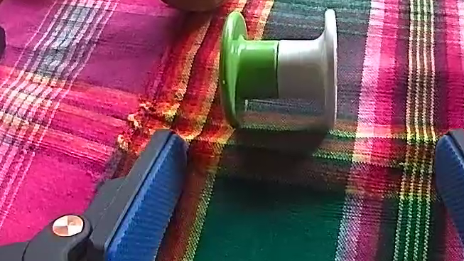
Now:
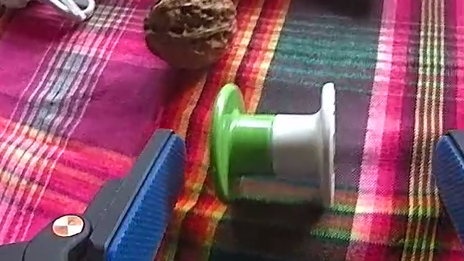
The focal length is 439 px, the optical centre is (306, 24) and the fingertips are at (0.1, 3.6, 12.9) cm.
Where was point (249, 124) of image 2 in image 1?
[255, 47]
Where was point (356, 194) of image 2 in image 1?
[355, 122]
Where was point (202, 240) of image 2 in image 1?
[207, 167]
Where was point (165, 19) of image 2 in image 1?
out of view
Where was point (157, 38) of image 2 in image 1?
out of view
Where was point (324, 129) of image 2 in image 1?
[328, 48]
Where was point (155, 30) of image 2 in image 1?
out of view
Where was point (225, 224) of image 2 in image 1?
[230, 149]
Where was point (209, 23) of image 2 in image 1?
out of view
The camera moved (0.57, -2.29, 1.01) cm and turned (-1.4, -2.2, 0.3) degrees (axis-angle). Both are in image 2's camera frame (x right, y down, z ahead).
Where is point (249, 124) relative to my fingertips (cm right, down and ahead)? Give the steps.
Same point in image 1: (255, 47)
Lens distortion: small
With the camera's turn undone = (255, 47) rotated by (1.4, 2.2, -0.3) degrees = (272, 36)
Disparity in y = 36 - 124 = -88 px
Pixels from centre = 36 - 24 = 12 px
Depth = (focal length * move down - pixels from centre * move ahead) / disparity = (439 * (-2.29) - 12 * 1.01) / (-88) = (-1005.31 - 12.12) / (-88) = -1017.43 / (-88) = 11.6 cm
Right of the camera = (x - centre x) * depth / focal length = (249 - 306) * 11.6 / 439 = -1.5 cm
Down from the camera = (y - centre y) * depth / focal length = (124 - 24) * 11.6 / 439 = 2.6 cm
From the fingertips = (right, down, depth) - fingertips = (-1.5, 2.6, 11.6) - (0.1, 3.6, 12.9) = (-1.6, -1.0, -1.3) cm
Between the fingers? maybe
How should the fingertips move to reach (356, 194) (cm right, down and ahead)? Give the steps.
Same point in image 1: (355, 122)
Lens distortion: too large to triangulate
Estimated depth ≈ 12.1 cm
Right of the camera ≈ 1.5 cm
Down from the camera ≈ 5.0 cm
From the fingertips = (right, down, depth) - fingertips = (1.5, 5.0, 12.1) - (0.1, 3.6, 12.9) = (1.4, 1.4, -0.8) cm
Between the fingers? maybe
